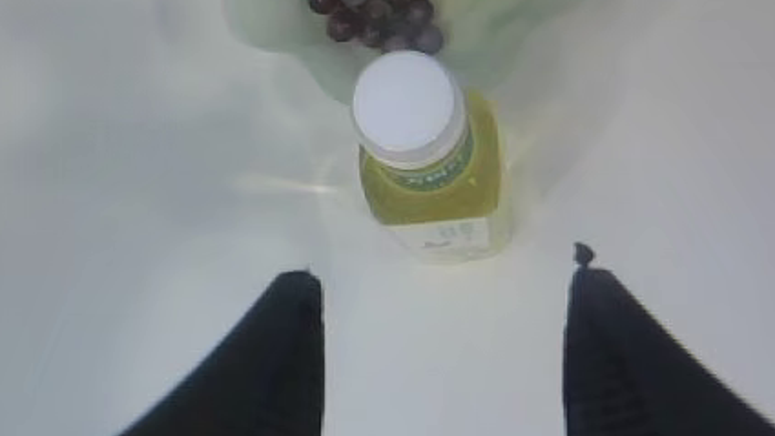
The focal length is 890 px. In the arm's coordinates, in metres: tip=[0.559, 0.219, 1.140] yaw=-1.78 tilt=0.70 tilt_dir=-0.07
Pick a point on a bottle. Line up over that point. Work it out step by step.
Bottle: pixel (420, 157)
Going straight down, the gripper lands at: (514, 387)
Offset right in the image ≈ -0.026 m
Offset up in the image ≈ 0.074 m
Image right, in the arm's axes = (cos(yaw), sin(yaw)) = (cos(-1.78), sin(-1.78)) = (-0.208, -0.978)
Image up, in the arm's axes = (-sin(yaw), cos(yaw)) = (0.978, -0.208)
Move = offset right * image right + offset up * image up = -0.026 * (-0.208, -0.978) + 0.074 * (0.978, -0.208) = (0.078, 0.010) m
Target = tip + move = (0.559, 0.219) + (0.078, 0.010) = (0.637, 0.229) m
Length of the move = sqrt(0.078^2 + 0.010^2) = 0.079 m
Lined up to begin with (within 0.02 m)? 0.079 >= 0.02, so no
